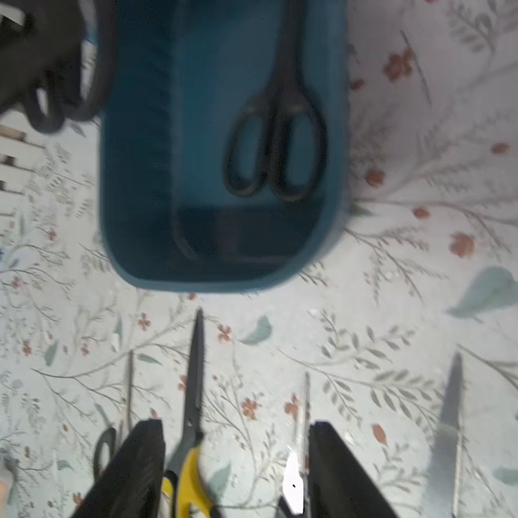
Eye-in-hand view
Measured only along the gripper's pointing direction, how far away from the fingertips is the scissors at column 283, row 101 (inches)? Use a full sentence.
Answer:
Depth-wise, along the approach, the scissors at column 283, row 101 lies in front of the fingers by 7.4 inches.
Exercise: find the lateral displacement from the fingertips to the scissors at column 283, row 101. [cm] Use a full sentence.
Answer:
The arm's lateral step to align the jaws with the scissors at column 283, row 101 is 3.3 centimeters to the right.
